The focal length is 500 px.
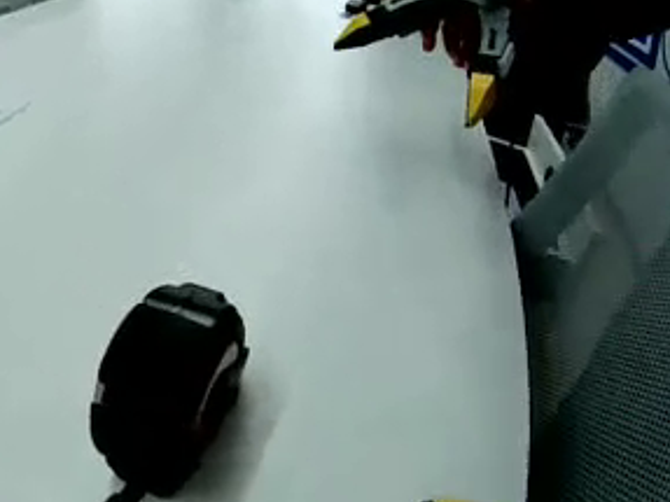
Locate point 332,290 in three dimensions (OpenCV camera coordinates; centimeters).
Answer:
(-0.1, 2.7, 33.9)

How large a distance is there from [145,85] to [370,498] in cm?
57.3

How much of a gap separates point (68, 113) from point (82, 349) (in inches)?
14.81

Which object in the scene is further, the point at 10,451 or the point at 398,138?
the point at 398,138

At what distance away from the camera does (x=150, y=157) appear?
44.7 centimetres

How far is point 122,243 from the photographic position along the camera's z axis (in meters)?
0.340

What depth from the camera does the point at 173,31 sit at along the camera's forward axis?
861 millimetres

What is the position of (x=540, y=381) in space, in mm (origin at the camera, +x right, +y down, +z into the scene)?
(158, 89, 337)

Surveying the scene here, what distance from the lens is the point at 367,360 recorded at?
29.7 centimetres

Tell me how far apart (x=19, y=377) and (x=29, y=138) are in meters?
0.335

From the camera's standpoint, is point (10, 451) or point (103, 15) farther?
point (103, 15)

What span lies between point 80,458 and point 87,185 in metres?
0.266

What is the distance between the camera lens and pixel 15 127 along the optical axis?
473 millimetres

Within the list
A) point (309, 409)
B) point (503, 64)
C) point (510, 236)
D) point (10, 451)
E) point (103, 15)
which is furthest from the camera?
point (103, 15)

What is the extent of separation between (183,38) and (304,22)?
311mm

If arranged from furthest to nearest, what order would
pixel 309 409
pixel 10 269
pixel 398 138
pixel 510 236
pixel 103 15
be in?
pixel 103 15 → pixel 398 138 → pixel 510 236 → pixel 10 269 → pixel 309 409

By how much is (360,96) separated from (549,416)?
480mm

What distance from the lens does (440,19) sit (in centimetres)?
45.5

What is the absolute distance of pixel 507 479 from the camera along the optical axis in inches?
9.80

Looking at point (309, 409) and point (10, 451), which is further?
point (309, 409)

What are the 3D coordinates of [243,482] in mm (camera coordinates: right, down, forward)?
(-38, 112, 221)

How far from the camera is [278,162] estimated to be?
472 millimetres

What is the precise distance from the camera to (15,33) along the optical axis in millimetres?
840
